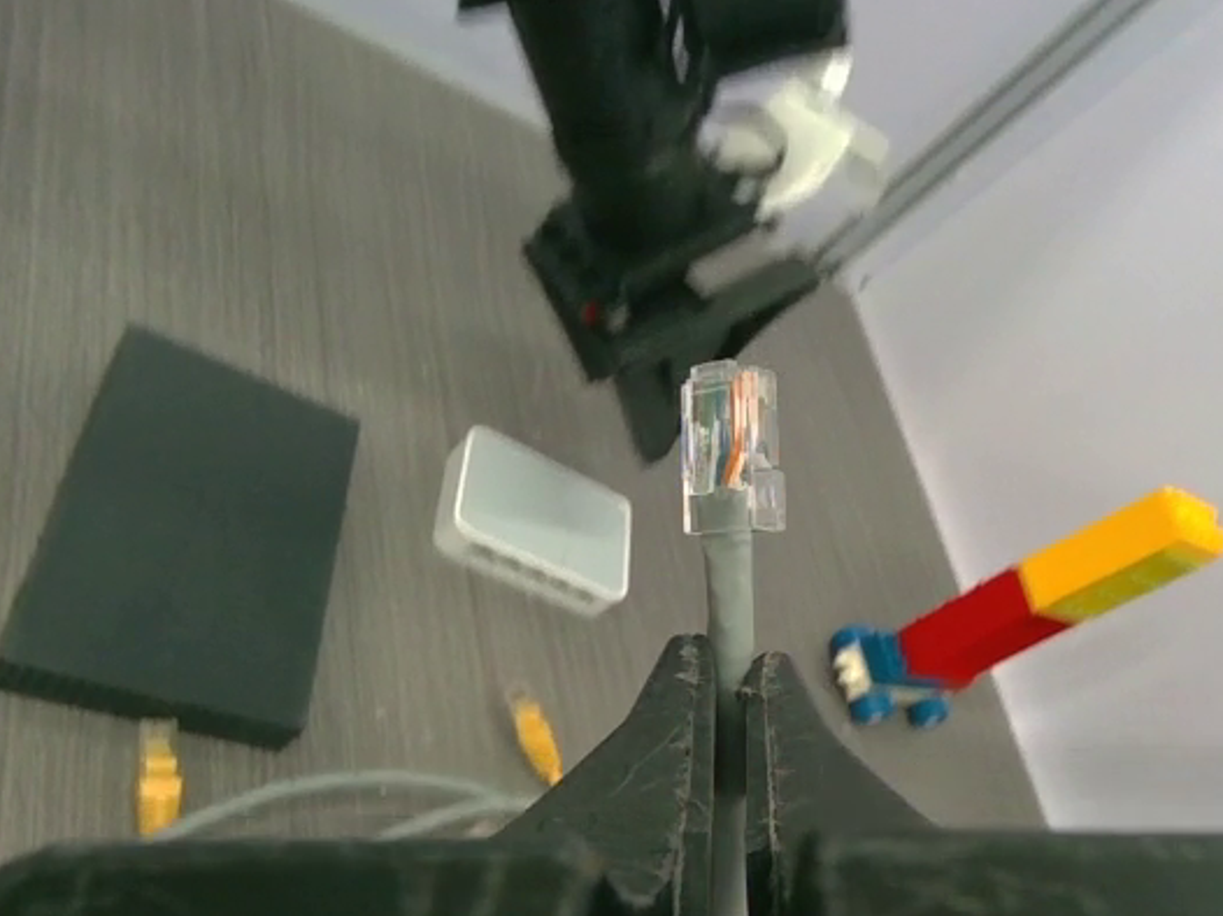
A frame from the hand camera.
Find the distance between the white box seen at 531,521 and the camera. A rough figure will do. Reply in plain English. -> The depth of the white box seen at 531,521 is 51 cm.
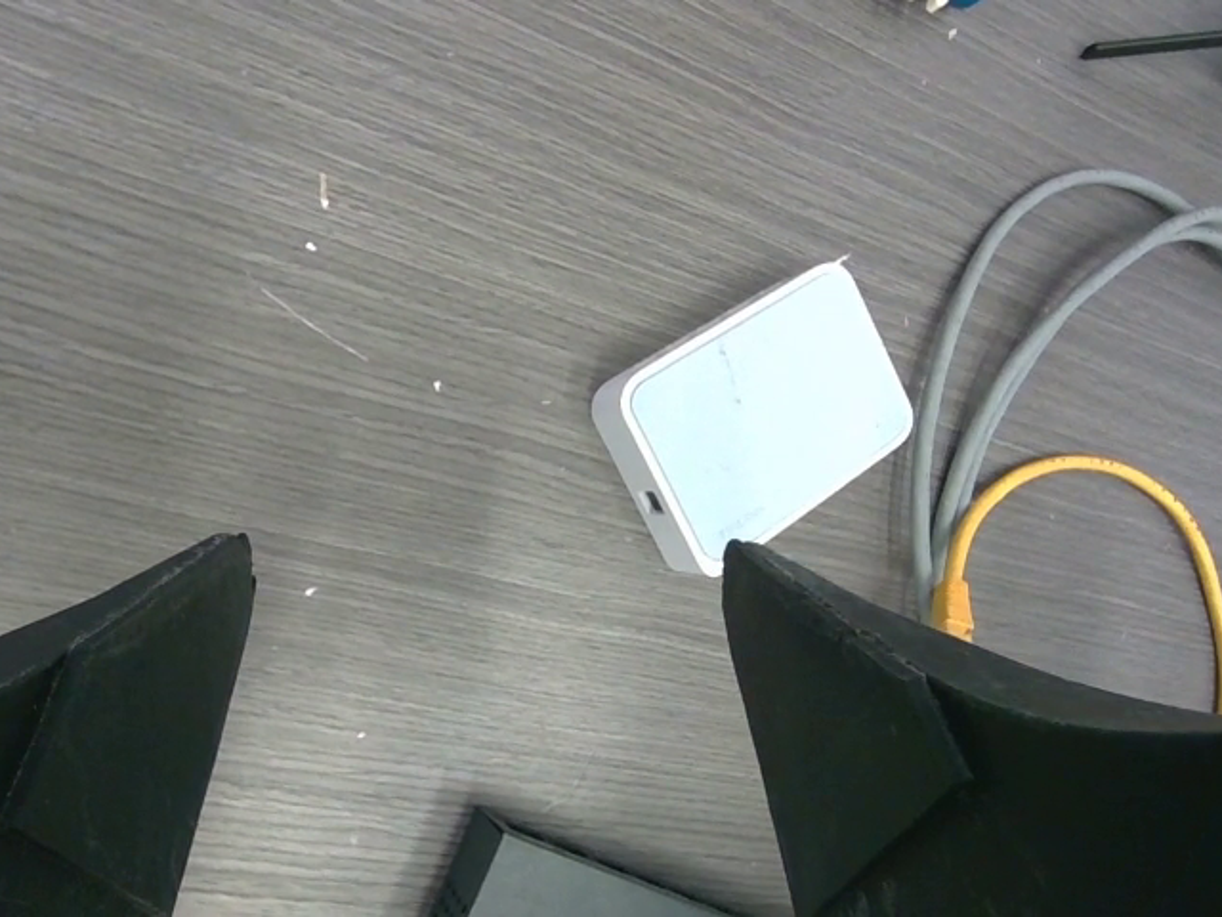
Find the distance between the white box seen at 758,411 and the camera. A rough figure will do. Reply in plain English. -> The depth of the white box seen at 758,411 is 27 cm.
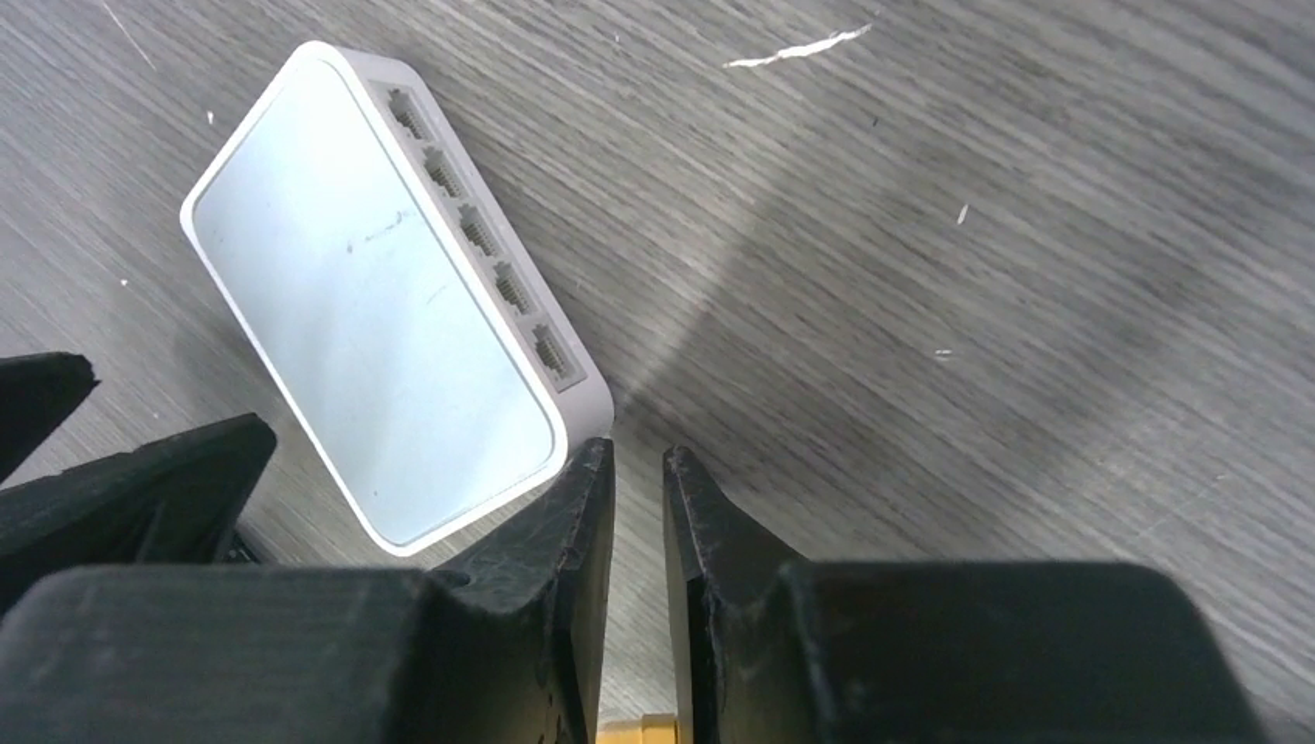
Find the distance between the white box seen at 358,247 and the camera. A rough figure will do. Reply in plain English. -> The depth of the white box seen at 358,247 is 14 cm.
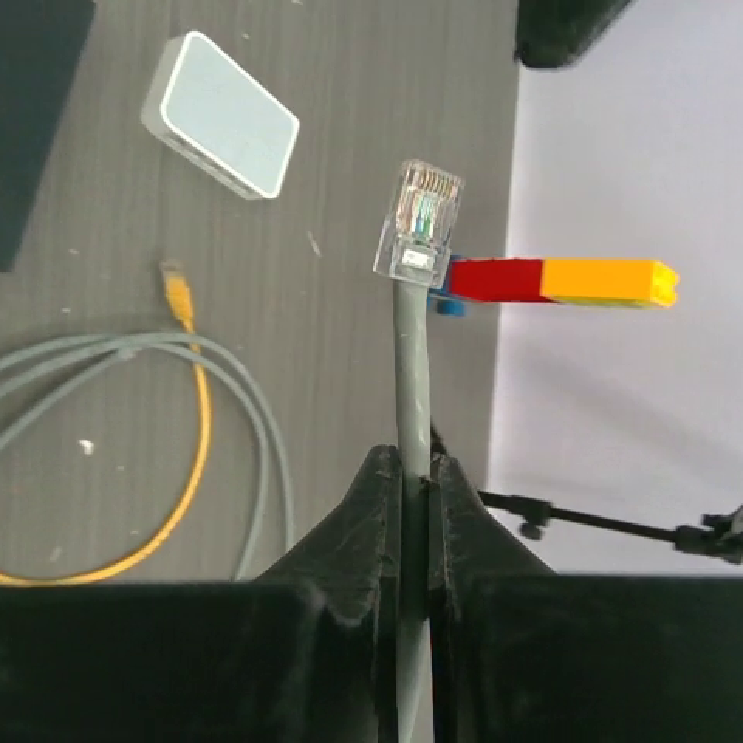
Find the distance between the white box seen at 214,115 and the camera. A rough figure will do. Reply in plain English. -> The depth of the white box seen at 214,115 is 44 cm.
